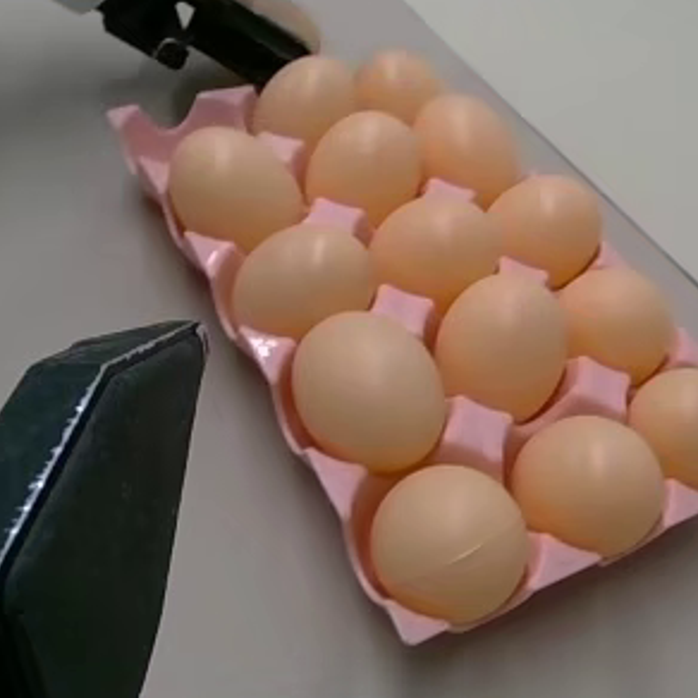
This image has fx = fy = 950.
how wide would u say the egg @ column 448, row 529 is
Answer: approximately 3.9 cm
